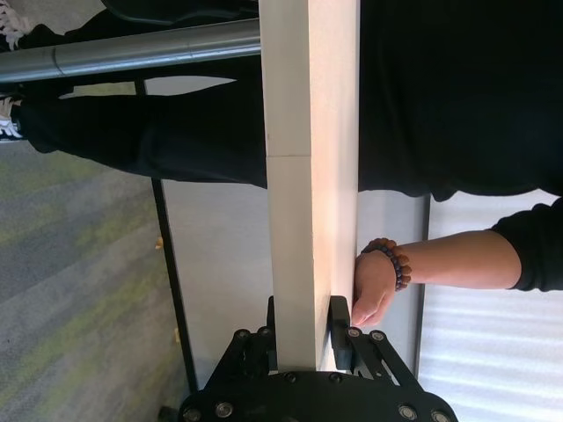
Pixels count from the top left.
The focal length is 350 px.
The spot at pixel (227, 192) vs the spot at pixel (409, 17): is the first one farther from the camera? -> yes
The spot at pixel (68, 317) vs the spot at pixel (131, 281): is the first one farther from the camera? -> no
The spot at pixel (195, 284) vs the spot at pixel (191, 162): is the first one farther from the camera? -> yes
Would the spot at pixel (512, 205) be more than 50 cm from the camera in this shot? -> yes
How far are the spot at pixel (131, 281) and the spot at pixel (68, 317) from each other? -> 27.0 cm
